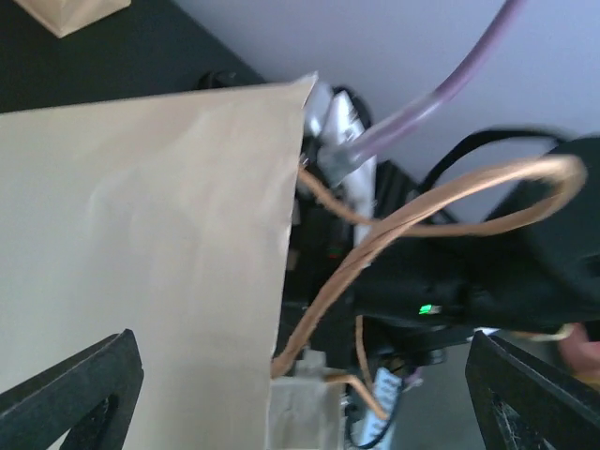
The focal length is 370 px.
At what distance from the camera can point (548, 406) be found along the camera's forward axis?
2.54 inches

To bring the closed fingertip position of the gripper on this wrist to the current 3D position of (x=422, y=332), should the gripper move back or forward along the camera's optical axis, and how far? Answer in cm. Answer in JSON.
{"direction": "forward", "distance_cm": 24.1}

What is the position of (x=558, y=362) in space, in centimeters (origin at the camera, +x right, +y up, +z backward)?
(46.5, -24.3, -65.8)

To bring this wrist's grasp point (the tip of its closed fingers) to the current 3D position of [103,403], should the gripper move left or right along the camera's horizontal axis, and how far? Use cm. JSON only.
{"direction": "left", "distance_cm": 4.5}

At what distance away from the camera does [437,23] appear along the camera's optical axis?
46.3cm

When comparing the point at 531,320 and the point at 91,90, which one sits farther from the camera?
the point at 91,90

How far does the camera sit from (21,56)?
1.219 feet

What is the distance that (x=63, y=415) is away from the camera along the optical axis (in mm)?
67

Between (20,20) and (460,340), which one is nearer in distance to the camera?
(460,340)

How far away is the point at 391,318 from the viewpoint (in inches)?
7.59

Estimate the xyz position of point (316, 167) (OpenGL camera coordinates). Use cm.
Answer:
(0.7, 2.6, -15.8)

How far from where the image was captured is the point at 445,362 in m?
0.54

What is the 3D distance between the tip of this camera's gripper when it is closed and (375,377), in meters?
0.40

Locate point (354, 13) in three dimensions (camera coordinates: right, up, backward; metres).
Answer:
(0.073, 0.289, -0.492)

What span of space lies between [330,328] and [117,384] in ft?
0.38

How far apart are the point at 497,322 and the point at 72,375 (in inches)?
6.75

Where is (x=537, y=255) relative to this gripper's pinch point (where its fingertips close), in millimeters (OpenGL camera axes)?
(72, 25, -17)

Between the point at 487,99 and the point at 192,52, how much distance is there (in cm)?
41.3

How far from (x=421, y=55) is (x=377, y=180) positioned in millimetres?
198

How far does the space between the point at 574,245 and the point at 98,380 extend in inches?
5.13

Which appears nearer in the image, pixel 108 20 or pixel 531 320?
pixel 531 320

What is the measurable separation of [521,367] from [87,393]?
87 millimetres

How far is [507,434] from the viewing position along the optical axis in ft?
0.26

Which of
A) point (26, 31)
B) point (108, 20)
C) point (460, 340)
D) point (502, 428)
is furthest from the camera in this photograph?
point (108, 20)

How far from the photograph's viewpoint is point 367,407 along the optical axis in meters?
0.43

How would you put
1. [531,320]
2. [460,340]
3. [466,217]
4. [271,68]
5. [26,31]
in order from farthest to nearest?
1. [466,217]
2. [271,68]
3. [26,31]
4. [460,340]
5. [531,320]

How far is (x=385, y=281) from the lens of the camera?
182mm
